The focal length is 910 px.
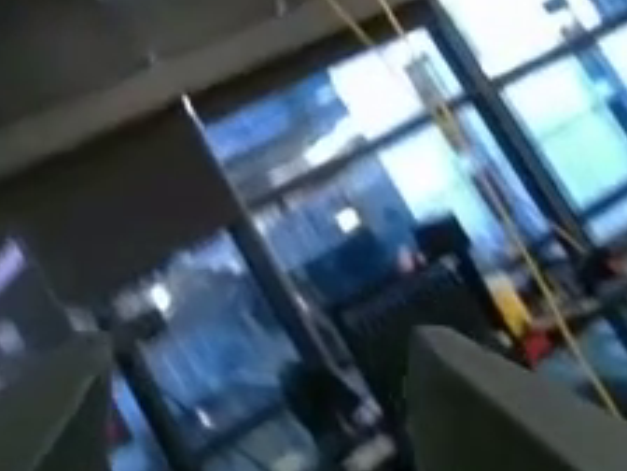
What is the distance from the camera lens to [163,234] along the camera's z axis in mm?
3777

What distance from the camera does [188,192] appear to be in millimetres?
3852

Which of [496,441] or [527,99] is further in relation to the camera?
[527,99]

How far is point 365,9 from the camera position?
4.286m

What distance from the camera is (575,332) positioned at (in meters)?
3.124

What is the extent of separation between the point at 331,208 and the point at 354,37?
82.4 cm

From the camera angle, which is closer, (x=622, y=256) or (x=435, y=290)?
(x=435, y=290)

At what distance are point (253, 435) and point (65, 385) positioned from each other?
3756 millimetres

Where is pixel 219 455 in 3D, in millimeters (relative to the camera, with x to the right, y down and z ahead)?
(-387, 888, 3682)

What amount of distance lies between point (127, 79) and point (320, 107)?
88.5 centimetres

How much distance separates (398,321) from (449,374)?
254.9 centimetres

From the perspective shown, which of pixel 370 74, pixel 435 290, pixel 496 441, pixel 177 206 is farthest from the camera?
pixel 370 74

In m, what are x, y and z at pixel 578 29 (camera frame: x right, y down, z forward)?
(1.283, -1.018, 4.678)

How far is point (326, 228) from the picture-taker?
4.011 meters

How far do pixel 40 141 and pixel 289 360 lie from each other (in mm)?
1354

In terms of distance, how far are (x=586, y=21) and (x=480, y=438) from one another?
4.921 meters

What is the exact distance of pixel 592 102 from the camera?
464.5 centimetres

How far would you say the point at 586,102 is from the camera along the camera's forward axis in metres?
4.634

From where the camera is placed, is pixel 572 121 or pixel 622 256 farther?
pixel 572 121

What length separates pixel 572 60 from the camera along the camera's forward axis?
4.634m

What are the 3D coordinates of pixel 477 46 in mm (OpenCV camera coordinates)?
(766, -906, 4480)

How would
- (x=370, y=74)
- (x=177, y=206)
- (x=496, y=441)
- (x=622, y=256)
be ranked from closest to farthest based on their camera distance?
(x=496, y=441) < (x=622, y=256) < (x=177, y=206) < (x=370, y=74)

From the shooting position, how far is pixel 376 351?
102.00 inches
